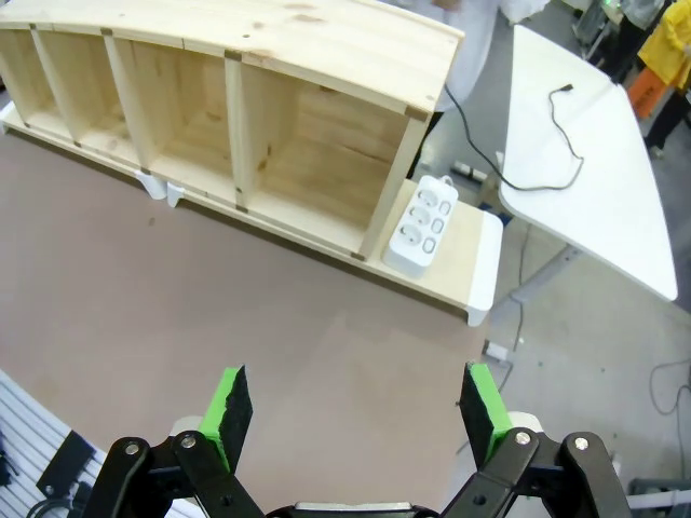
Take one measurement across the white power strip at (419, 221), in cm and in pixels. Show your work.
Real span ≈ 7.0 cm
Opposite edges: (402, 213), (443, 234)
Span in pixels = √((443 - 402)² + (234 - 213)²) = 46 px
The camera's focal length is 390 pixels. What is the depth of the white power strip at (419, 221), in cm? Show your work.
Distance = focal length × real span / span in pixels = 390 × 7.0 / 46 = 59.3 cm
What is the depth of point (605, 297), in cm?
188.2
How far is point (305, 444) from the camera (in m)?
0.49
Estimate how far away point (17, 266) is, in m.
0.52
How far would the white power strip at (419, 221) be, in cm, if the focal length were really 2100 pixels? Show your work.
Distance = focal length × real span / span in pixels = 2100 × 7.0 / 46 = 319.6 cm
